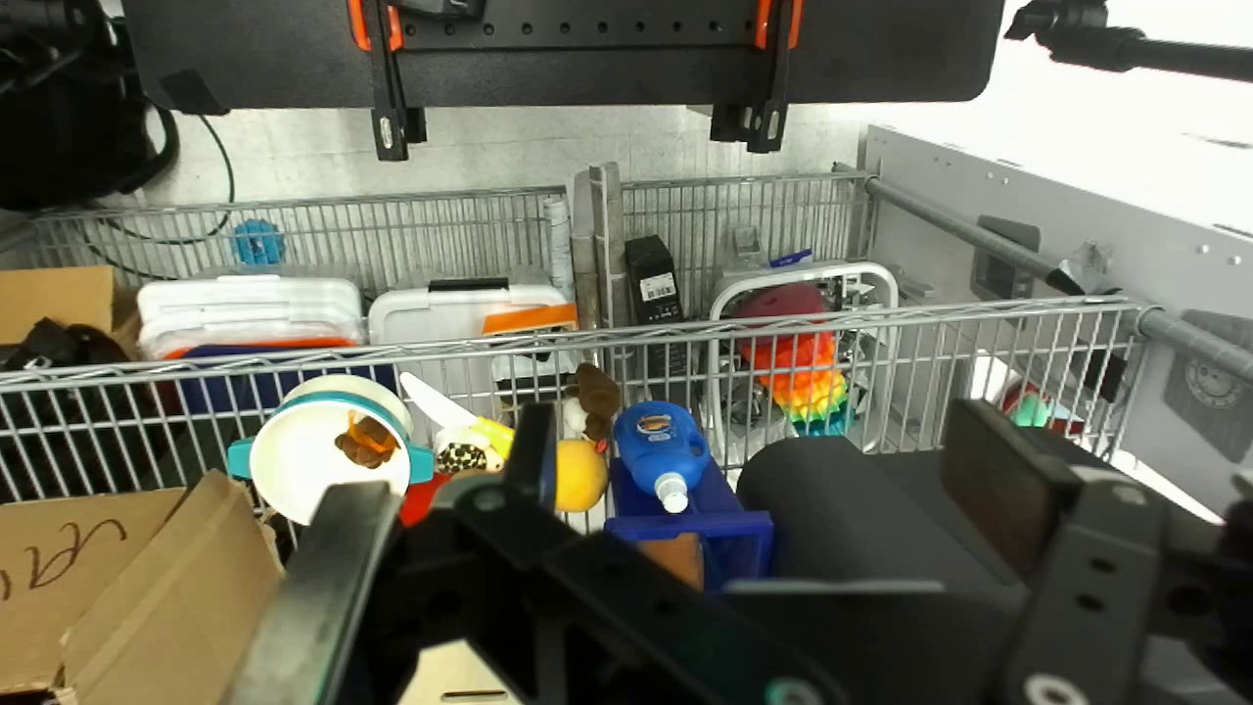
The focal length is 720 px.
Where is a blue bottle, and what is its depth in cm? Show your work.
Pixel: (663, 448)
Opposite edges: (630, 473), (701, 435)
Span in pixels = √((701 - 630)² + (473 - 435)²) = 81 px
Real span ≈ 6.9 cm
Depth = focal length × real span / span in pixels = 720 × 6.9 / 81 = 61.3 cm
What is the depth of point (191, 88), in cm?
47.7
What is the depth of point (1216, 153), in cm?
72.8
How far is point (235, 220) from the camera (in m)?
1.204
